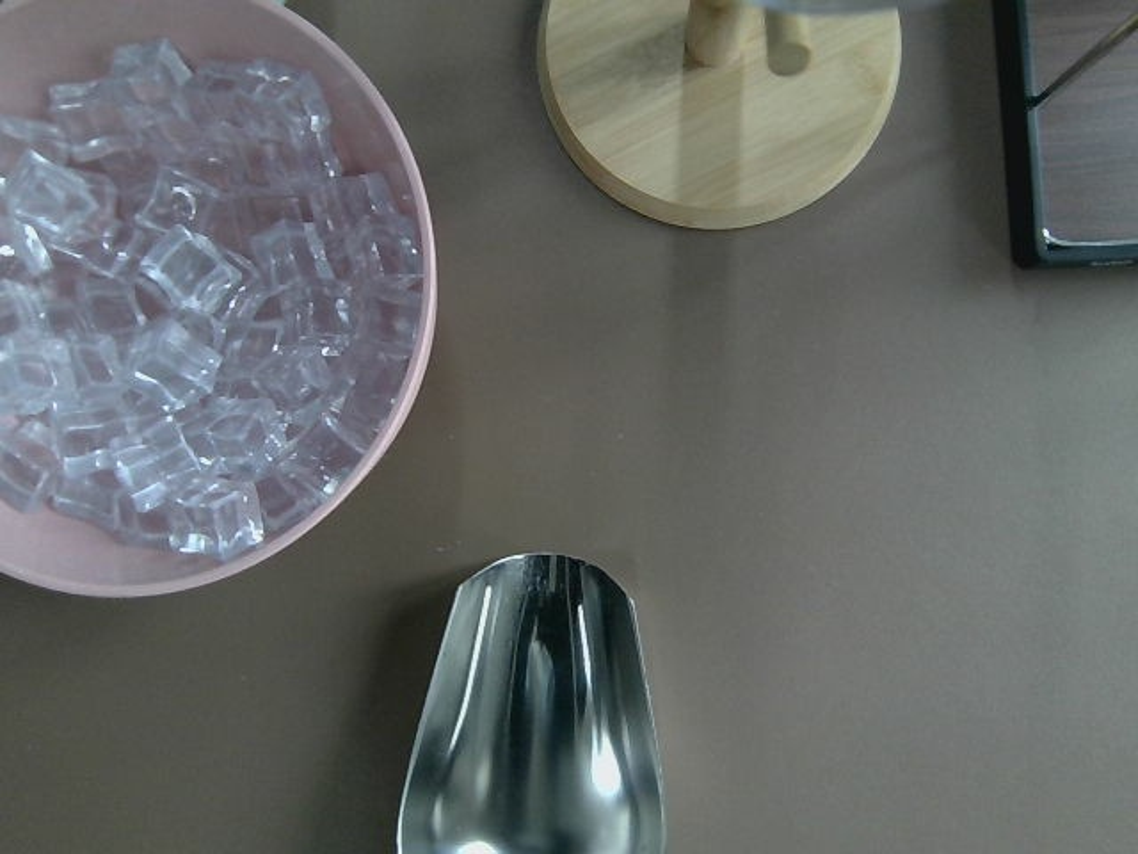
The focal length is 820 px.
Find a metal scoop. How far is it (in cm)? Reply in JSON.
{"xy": [536, 760], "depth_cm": 31.4}
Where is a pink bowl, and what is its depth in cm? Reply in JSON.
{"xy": [54, 40], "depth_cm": 28.2}
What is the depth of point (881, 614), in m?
0.336
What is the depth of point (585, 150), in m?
0.340
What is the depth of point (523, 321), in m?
0.350
